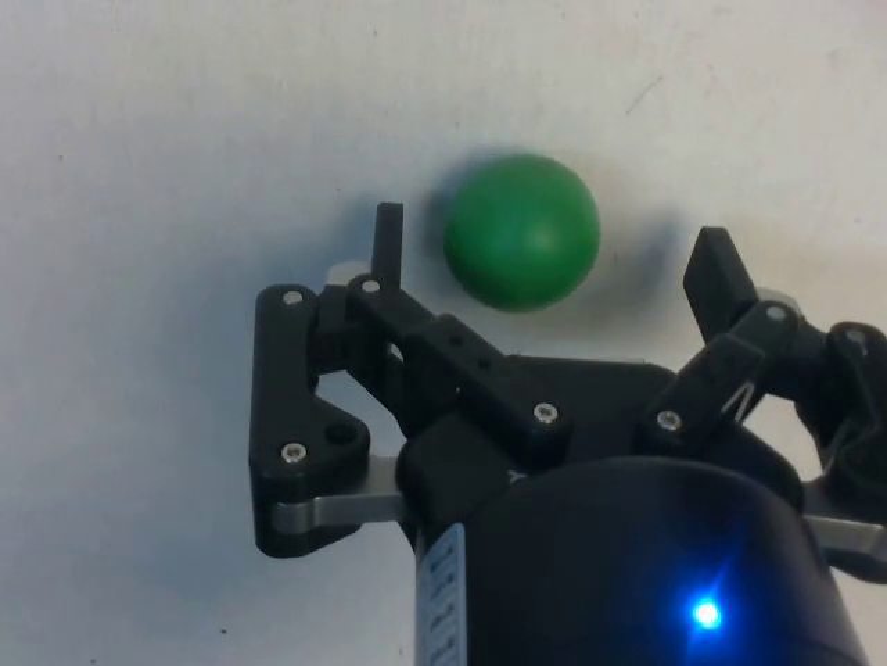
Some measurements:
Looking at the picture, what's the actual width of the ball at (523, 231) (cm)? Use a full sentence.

In reality, the ball at (523, 231) is 4.2cm wide.

